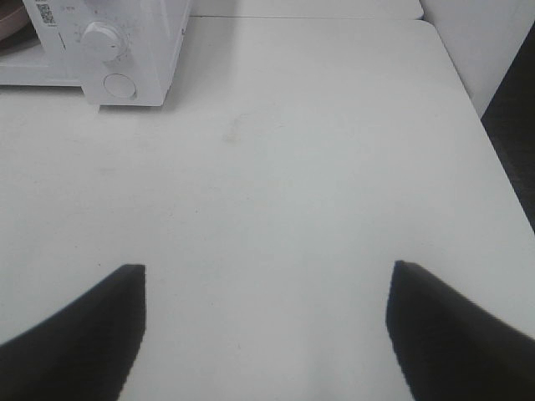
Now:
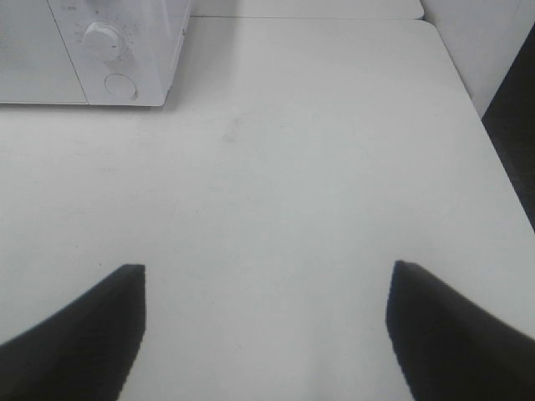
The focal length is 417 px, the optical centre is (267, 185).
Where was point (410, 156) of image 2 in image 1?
[409, 156]
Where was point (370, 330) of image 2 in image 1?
[370, 330]
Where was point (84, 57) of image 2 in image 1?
[84, 57]
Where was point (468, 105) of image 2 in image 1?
[468, 105]
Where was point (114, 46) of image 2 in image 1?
[113, 46]
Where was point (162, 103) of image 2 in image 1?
[161, 103]
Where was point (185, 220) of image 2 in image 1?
[184, 220]
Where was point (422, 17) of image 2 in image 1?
[421, 17]
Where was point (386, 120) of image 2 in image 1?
[386, 120]
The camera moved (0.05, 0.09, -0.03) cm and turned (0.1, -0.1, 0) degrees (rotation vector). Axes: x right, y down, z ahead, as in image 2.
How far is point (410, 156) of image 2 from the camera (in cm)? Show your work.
In image 1: (409, 156)
Lens distortion: small
With the camera's turn undone = (409, 156) rotated by (-0.1, 0.1, 0) degrees = (410, 157)
Shift in y = 157 − 156 = 1 px, too small to triangulate
Depth ≈ 48.6 cm
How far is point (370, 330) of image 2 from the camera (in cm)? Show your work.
In image 1: (370, 330)
Lens distortion: small
With the camera's turn undone = (370, 330) rotated by (-0.1, 0.1, 0) degrees = (371, 331)
Shift in x = 371 − 370 = 1 px, too small to triangulate
Depth ≈ 35.3 cm
